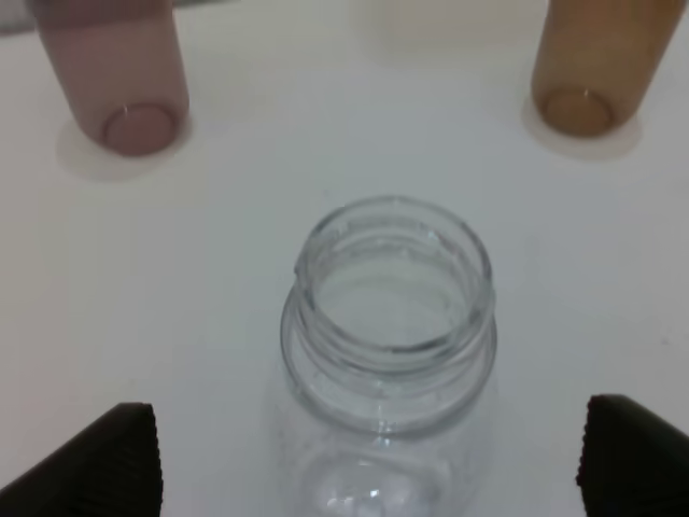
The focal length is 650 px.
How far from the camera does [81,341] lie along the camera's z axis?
0.277 metres

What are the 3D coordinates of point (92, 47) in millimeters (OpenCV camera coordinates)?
(-119, -97, 312)

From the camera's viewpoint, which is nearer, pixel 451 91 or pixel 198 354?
pixel 198 354

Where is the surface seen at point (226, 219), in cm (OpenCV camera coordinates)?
(-5.8, -1.7, 32.3)

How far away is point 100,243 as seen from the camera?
1.024 feet

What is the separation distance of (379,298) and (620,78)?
180 millimetres

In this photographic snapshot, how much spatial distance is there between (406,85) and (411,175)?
78 mm

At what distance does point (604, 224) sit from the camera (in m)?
0.321

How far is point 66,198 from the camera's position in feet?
1.088

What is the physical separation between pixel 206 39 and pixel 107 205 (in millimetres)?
150

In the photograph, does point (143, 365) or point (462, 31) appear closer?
point (143, 365)

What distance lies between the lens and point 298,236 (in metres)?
0.315

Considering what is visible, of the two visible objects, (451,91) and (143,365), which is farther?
(451,91)

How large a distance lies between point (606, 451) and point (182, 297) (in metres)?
0.218

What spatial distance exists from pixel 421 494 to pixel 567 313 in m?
0.105

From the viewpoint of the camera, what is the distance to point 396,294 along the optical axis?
0.293m

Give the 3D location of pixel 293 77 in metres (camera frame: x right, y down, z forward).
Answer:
(-0.030, -0.107, 0.397)

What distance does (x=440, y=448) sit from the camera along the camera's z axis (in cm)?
24.7

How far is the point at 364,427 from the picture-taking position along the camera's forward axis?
0.252m

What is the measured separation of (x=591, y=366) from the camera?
270mm

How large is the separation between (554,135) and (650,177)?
0.177 ft
